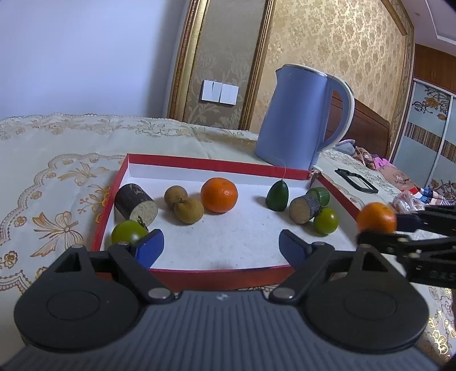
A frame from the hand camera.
1. From this view, does the dark green pointed fruit seen at x=278, y=195 appear narrower than 0.04 m? Write 1 for yes and 0 for no.
1
2. Which way does the blue kettle need to move relative to the camera to reach the dark green pointed fruit seen at x=278, y=195, farther or closer?
closer
